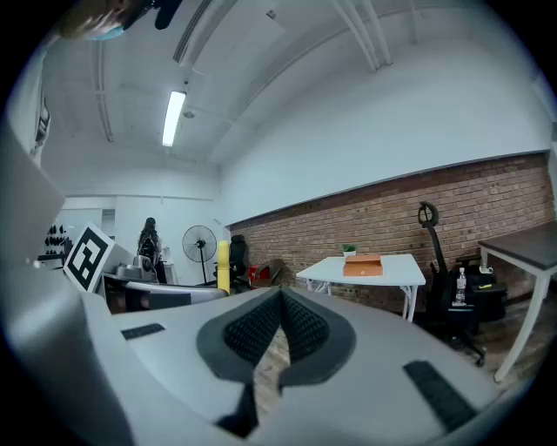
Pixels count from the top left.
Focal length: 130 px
- Determine whether point column 176, row 211 is positioned farther from the camera than point column 392, row 233.
- Yes.
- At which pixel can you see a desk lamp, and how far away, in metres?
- No desk lamp in view, so I can't say.
- Where in the image do you see the strip lamp, and how far from the camera (in metres)?
- column 175, row 118, 1.4 meters
